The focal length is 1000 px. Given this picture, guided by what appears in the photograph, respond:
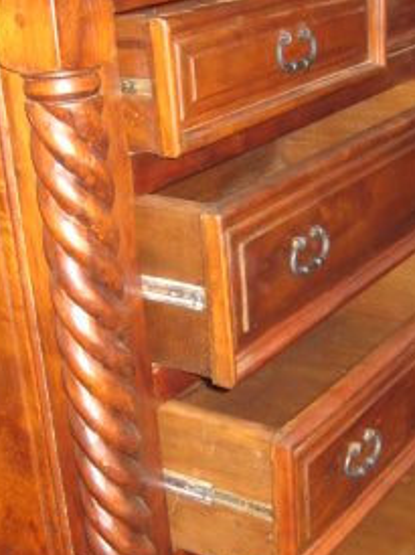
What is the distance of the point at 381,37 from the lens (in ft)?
4.94

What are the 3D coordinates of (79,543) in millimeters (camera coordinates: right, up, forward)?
(-168, -351, 1309)

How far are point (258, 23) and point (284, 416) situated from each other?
571 millimetres

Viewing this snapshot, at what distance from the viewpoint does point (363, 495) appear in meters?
1.34

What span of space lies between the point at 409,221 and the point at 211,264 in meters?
0.50

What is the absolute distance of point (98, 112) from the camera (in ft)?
3.54

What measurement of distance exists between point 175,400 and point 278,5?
52 centimetres

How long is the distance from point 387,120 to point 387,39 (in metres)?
0.18

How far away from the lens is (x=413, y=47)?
5.38 ft

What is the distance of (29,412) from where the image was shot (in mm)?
1280

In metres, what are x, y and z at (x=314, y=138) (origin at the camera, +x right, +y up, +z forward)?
(0.17, 0.22, 1.60)

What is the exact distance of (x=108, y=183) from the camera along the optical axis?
1102mm

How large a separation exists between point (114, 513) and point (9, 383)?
0.22 m

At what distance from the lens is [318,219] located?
4.19 feet

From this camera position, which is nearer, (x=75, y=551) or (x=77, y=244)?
(x=77, y=244)

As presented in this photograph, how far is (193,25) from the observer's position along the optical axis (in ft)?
3.64

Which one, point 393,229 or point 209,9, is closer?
point 209,9

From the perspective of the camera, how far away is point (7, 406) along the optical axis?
4.28ft

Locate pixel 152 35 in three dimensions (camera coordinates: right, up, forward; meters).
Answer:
(-0.06, 0.26, 1.08)

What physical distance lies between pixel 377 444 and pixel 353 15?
610 mm
